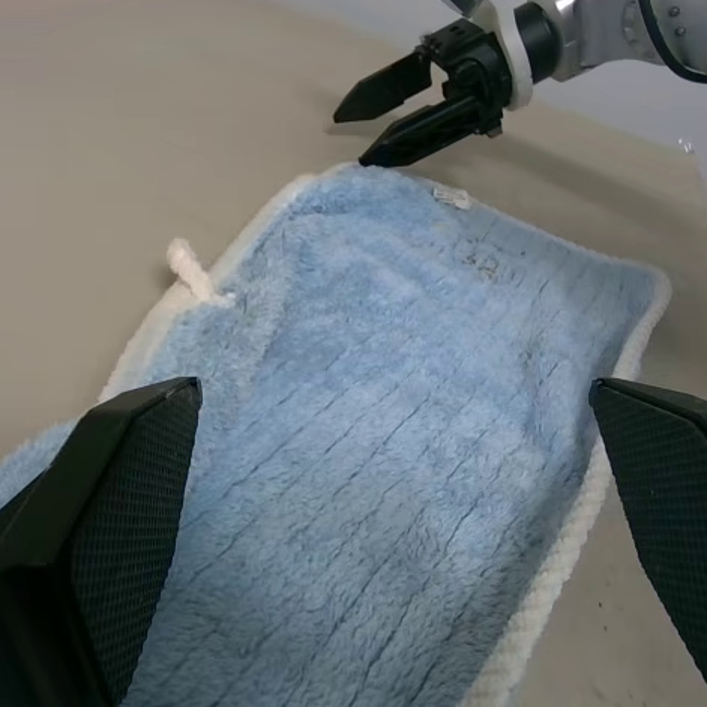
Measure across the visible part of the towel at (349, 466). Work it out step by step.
Real size ≈ 12.8 cm
Endpoints: (105, 387), (583, 542)
Size in pixels = sqrt((583 - 105)^2 + (542 - 387)^2) = 503 px
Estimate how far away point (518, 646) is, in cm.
12.9
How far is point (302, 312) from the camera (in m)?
0.18
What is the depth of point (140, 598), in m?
0.07
